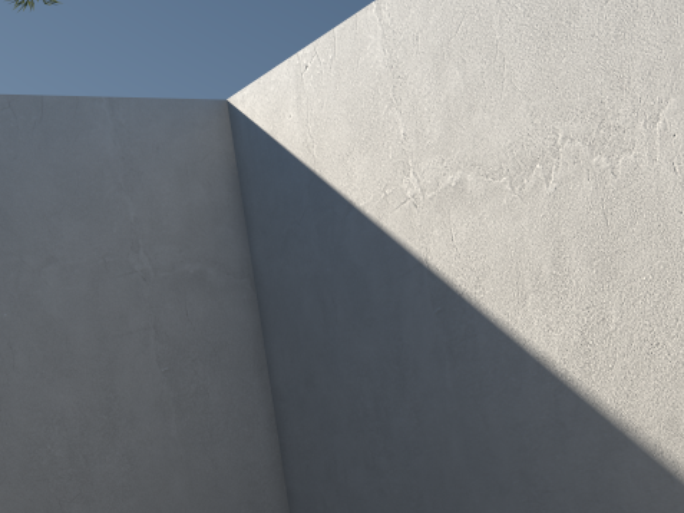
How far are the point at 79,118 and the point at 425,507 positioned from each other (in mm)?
2321

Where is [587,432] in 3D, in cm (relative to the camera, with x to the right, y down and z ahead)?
(83, 59, 429)

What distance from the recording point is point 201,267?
5925 mm

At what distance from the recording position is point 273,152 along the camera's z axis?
231 inches

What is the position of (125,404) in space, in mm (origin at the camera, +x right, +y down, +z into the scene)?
(-959, 654, 5568)

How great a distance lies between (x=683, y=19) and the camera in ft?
12.9

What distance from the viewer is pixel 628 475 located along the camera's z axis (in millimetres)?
4134

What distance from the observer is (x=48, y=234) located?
18.2 feet

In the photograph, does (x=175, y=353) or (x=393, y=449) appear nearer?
(x=393, y=449)

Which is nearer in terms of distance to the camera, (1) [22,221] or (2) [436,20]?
(2) [436,20]

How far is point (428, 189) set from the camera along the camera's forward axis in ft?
16.2

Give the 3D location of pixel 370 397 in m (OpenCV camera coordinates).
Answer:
(0.12, 0.59, 5.32)

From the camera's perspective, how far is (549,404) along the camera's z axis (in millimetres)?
4431

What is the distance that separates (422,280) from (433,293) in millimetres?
84

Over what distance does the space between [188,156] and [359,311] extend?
123 cm

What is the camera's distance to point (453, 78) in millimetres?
4806

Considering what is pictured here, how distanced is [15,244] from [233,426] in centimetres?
128

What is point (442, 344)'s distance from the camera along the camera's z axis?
4.91 metres

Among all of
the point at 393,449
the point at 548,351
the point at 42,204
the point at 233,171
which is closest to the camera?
the point at 548,351

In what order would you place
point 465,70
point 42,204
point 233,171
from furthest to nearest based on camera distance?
point 233,171, point 42,204, point 465,70

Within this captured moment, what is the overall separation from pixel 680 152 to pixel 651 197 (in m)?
0.17

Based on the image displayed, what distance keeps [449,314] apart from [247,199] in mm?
1562
